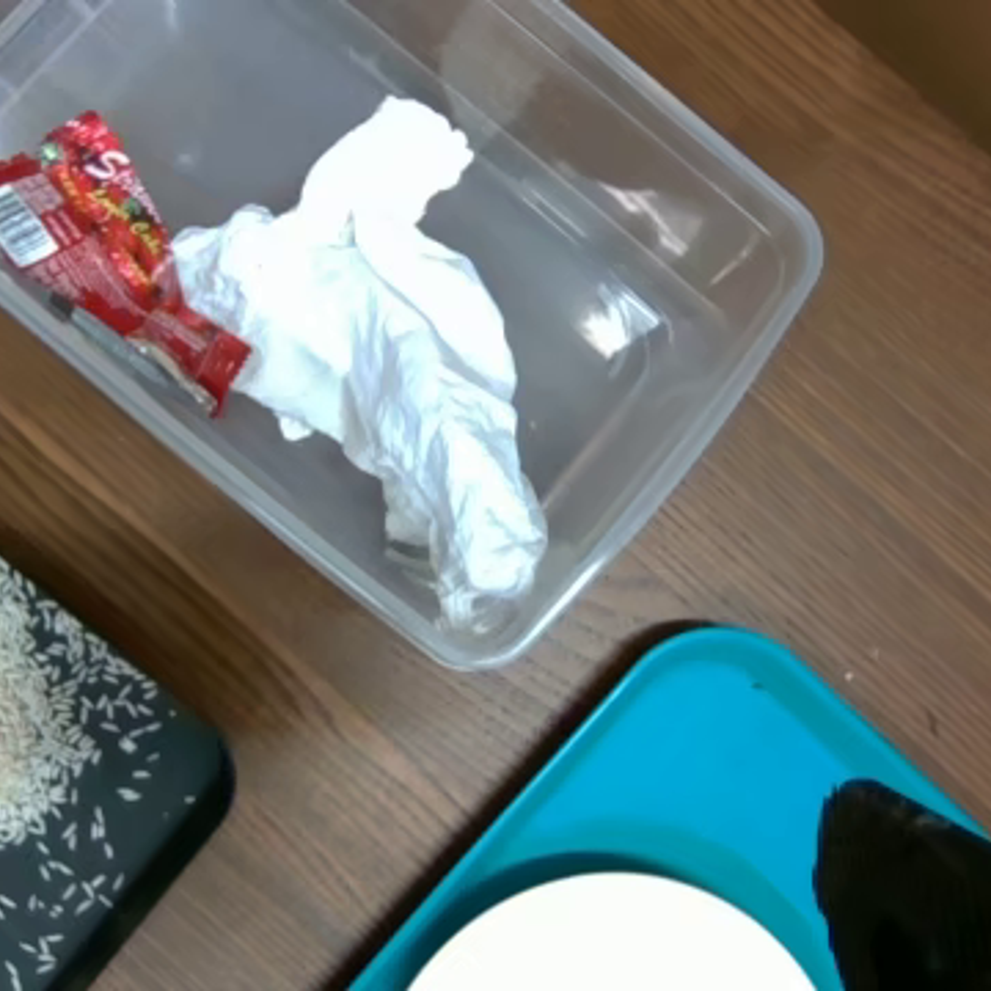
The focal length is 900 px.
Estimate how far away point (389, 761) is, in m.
0.363
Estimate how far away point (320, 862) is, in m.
0.357
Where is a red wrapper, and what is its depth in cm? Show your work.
Pixel: (78, 229)
Opposite edges: (37, 158), (182, 389)
Size in the image = √((182 - 37)² + (389 - 158)²) = 273 px
Actual size ≈ 10.8 cm
Depth = focal length × actual size / size in the image = 900 × 10.8 / 273 = 35.6 cm
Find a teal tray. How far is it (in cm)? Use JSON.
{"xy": [678, 794], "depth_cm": 37.1}
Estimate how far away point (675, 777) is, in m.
0.371
